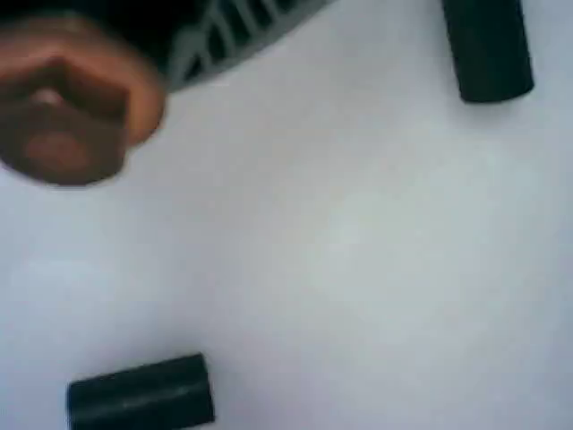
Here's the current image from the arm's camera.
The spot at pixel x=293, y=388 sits 21 centimetres from the camera.
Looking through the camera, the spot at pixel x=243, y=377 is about 21 centimetres away.
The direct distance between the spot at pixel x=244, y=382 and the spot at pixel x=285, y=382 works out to 2 centimetres.
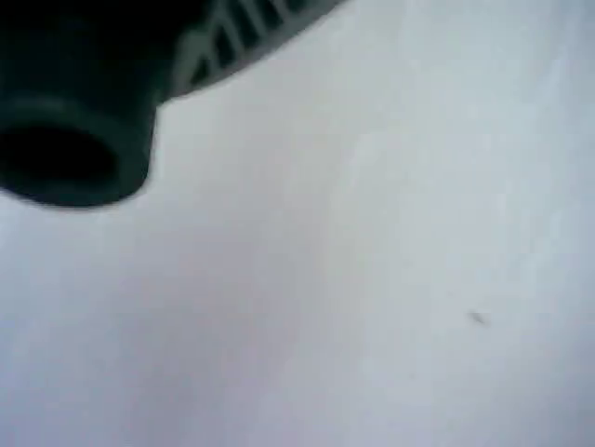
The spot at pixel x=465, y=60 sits 26 centimetres from the camera.
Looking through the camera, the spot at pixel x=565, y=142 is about 25 centimetres away.
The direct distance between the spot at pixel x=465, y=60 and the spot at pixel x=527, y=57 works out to 4 centimetres.
